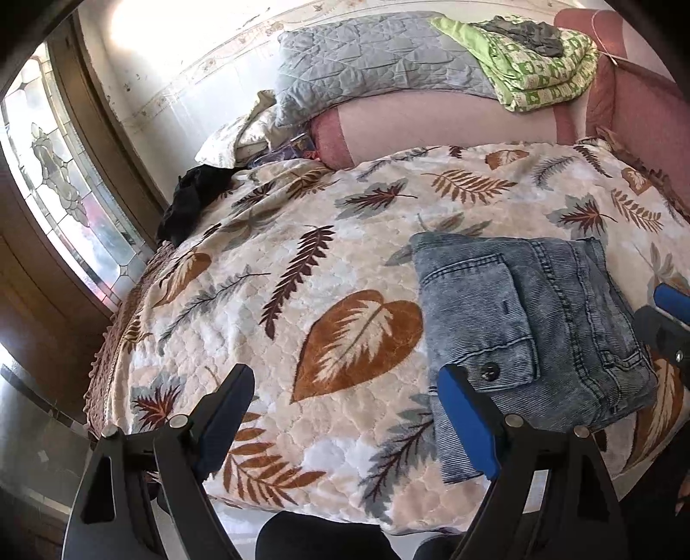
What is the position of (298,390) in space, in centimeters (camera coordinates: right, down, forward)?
(-4.5, 9.3, 24.9)

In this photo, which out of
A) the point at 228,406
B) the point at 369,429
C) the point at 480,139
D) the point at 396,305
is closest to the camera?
the point at 228,406

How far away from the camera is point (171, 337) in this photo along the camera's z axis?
1.200 ft

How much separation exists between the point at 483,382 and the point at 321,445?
5.76 inches

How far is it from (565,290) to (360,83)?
65.0cm

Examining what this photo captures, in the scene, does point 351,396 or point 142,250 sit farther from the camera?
point 142,250

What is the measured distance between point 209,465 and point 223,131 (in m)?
0.899

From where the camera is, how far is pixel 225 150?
25.54 inches

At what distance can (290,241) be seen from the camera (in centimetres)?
44.3

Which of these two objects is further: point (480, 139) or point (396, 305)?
point (480, 139)

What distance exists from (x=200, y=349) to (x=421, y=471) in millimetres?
312

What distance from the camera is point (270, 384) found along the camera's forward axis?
0.262m

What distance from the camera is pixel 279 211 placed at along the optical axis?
1.798ft

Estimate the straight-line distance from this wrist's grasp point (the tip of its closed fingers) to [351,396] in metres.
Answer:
0.114

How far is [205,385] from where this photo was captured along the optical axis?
0.924 feet

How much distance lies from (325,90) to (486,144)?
0.439 metres

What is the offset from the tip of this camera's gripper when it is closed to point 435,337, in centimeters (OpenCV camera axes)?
(7.4, -0.2, 7.3)

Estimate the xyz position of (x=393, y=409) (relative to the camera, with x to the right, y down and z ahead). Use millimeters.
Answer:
(43, 97, 211)

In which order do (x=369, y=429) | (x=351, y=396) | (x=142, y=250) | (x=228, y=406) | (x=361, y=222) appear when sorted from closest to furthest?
(x=228, y=406), (x=369, y=429), (x=351, y=396), (x=361, y=222), (x=142, y=250)

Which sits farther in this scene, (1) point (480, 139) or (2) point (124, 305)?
(1) point (480, 139)

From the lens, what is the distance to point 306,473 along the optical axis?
0.653ft

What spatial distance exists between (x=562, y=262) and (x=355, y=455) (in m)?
0.255

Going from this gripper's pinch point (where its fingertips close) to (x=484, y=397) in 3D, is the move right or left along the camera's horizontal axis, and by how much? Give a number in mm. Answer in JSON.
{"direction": "right", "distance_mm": 53}

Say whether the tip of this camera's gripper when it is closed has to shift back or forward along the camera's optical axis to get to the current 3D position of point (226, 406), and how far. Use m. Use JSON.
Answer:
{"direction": "back", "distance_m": 0.048}

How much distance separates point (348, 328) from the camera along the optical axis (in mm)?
285

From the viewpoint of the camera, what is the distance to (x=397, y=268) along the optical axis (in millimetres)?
331

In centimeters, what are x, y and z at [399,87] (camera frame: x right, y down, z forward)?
(14.1, -53.5, 51.0)
